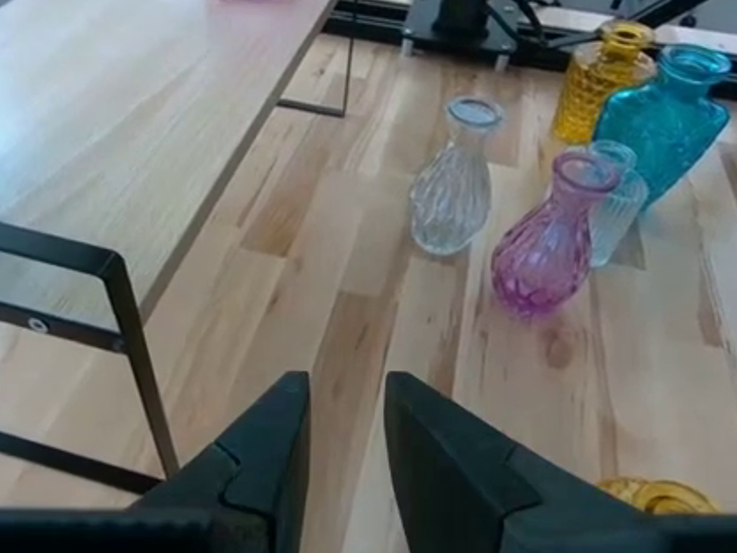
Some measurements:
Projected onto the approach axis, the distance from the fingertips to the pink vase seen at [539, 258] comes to 257 mm.
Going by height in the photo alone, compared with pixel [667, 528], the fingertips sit higher.
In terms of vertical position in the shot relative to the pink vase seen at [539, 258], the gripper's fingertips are further down.
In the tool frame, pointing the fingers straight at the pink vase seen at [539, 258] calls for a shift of 141 mm to the right and 46 mm down.
